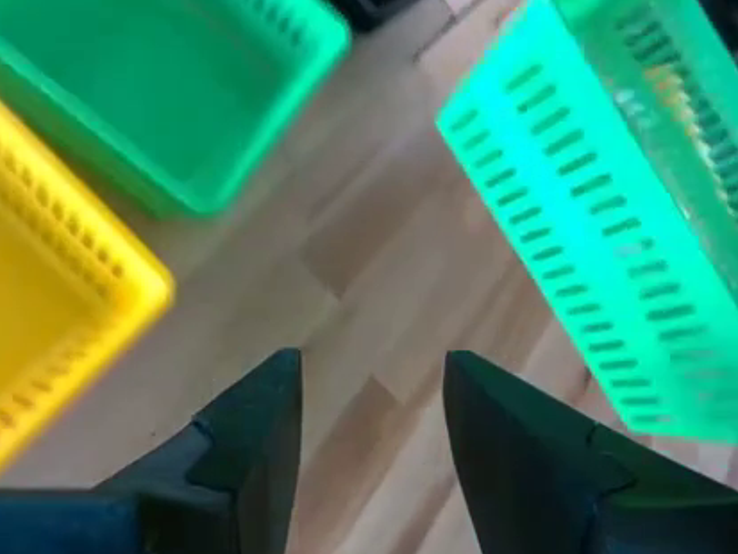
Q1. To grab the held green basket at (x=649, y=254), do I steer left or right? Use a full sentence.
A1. To bring the tool in line with the held green basket at (x=649, y=254), nudge it right.

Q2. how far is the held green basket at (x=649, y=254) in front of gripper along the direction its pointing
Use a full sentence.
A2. Counting only the direction the gripper points, the held green basket at (x=649, y=254) is ahead of the jaw tips by 0.068 meters.

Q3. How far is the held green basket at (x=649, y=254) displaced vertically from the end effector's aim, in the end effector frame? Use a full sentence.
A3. To line the gripper up with the held green basket at (x=649, y=254) in its own frame, it must move 0.003 meters up.

